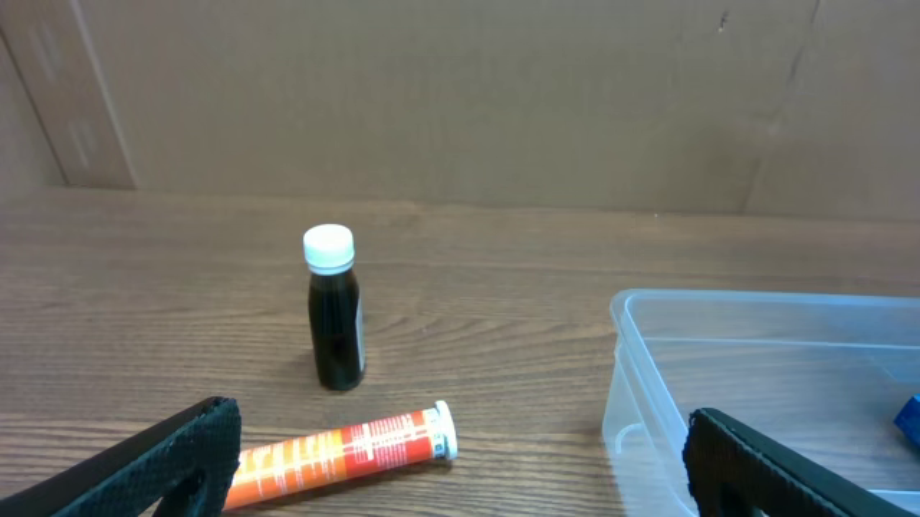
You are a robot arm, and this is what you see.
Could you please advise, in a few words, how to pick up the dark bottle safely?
Grip its sides gently, keeping it upright

I need the width of the white cap at x=329, y=249.
Close to 1.1 in.

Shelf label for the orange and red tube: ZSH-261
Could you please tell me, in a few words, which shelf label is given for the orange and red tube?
Shelf label ZSH-261

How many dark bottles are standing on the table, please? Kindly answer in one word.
One

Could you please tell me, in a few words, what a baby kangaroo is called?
A joey

Camera-to-orange tube at x=345, y=448 range?
The camera is 10.0 in from the orange tube at x=345, y=448.

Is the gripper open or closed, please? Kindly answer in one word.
Open

